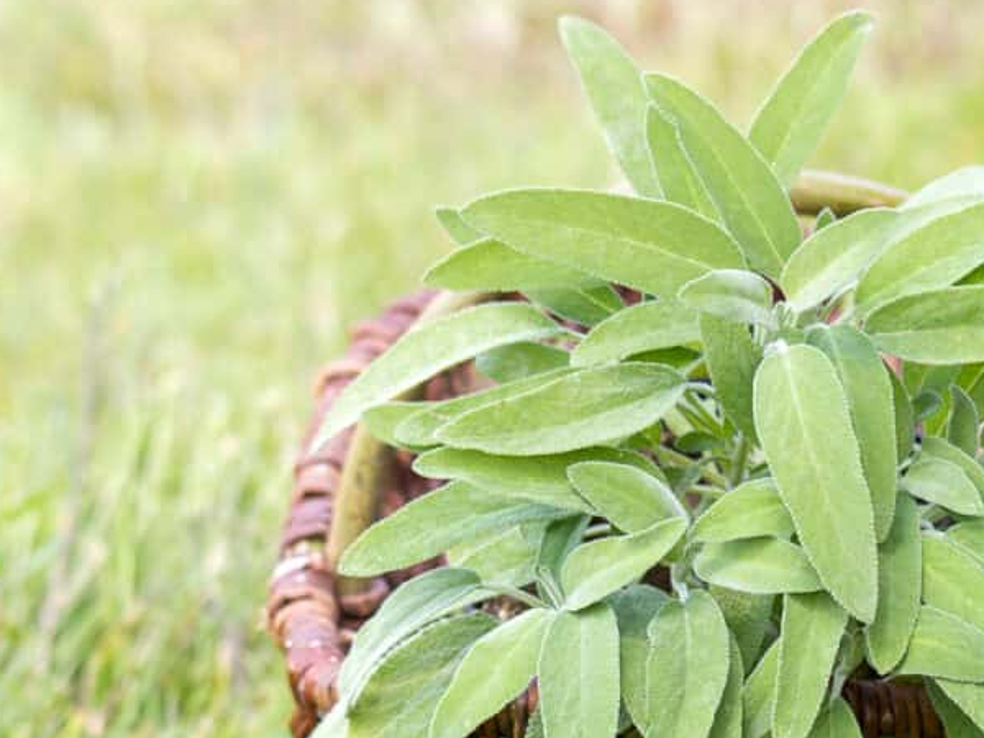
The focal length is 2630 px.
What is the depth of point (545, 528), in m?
0.707
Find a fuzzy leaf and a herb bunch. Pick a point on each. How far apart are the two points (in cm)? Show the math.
Fuzzy leaf: at (607, 236), depth ~ 68.8 cm
Herb bunch: at (771, 501), depth ~ 67.4 cm
Difference across the image ~ 8.1 cm
Depth difference = 68.8 - 67.4 = 1.4 cm
Total distance = sqrt(difference across the image**2 + depth difference**2) = sqrt(8.1**2 + 1.4**2) = 8.2 cm
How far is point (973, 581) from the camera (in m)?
0.665
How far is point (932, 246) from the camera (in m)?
0.702
